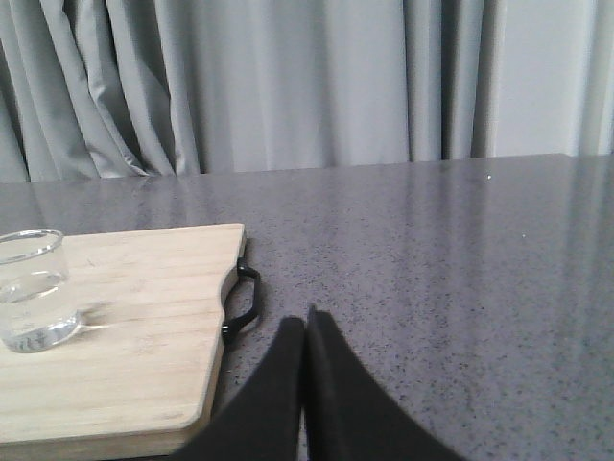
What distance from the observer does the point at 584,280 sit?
353mm

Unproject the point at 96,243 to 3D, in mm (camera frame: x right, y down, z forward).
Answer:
(-202, 22, 446)

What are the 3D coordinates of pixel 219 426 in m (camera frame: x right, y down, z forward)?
(-0.014, 0.031, 0.070)

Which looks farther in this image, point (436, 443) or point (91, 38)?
point (91, 38)

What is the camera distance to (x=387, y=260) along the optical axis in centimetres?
40.9

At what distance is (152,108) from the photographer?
2.404 ft

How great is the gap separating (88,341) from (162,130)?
529 mm

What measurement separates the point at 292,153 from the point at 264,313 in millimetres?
461

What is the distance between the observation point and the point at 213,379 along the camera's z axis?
25.3 cm

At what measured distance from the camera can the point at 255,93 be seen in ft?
2.45

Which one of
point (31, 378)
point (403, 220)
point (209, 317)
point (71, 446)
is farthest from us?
point (403, 220)

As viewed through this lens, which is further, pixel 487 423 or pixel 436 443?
pixel 487 423

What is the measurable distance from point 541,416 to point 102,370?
22.6 cm

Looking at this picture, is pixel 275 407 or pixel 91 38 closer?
pixel 275 407

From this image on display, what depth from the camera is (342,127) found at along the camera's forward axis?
760mm

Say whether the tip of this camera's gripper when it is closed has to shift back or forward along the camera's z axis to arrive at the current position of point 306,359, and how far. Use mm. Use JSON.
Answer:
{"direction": "back", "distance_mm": 22}

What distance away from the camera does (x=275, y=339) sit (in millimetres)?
99

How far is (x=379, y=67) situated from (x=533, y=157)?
278mm

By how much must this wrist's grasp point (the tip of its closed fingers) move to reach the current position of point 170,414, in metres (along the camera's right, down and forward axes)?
(-0.066, 0.058, 0.103)

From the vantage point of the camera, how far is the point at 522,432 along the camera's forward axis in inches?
8.67

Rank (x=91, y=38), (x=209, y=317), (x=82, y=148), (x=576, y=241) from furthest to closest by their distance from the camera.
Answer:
(x=82, y=148)
(x=91, y=38)
(x=576, y=241)
(x=209, y=317)

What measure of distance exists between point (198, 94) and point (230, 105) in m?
0.05

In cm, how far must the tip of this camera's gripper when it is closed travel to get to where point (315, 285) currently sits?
25.6

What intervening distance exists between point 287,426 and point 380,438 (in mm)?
14

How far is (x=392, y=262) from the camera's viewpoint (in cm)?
40.4

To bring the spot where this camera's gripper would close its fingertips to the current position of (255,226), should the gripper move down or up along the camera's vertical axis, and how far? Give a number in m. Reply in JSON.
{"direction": "up", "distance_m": 0.025}

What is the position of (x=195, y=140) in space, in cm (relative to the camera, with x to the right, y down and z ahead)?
(-18.9, -13.0, 77.0)
